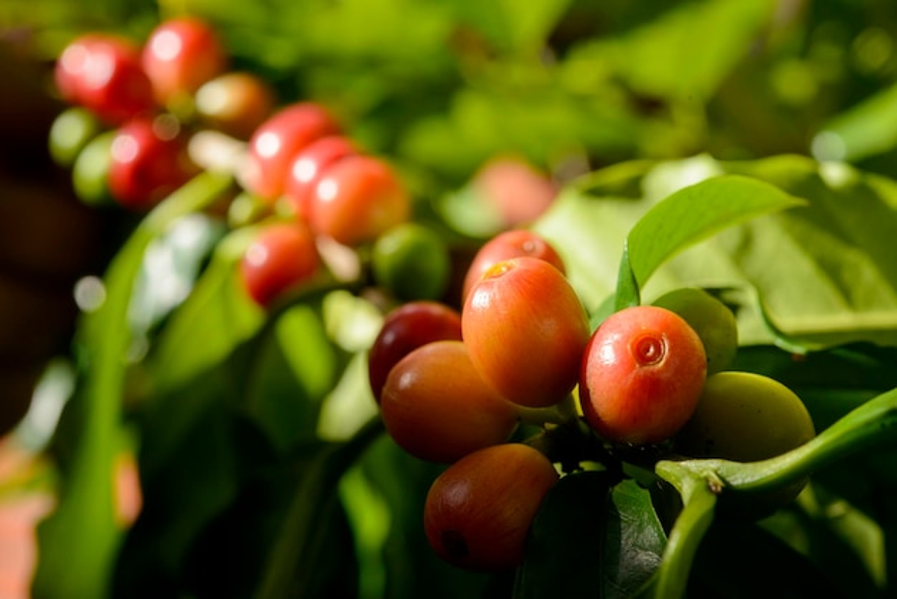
object width the red coffee cherry at (526, 331): 1.2 centimeters
width (the cluster of coffee cherries at (558, 391)): 4.1 centimeters
the red coffee cherry at (526, 331) depth value: 14.7 centimeters
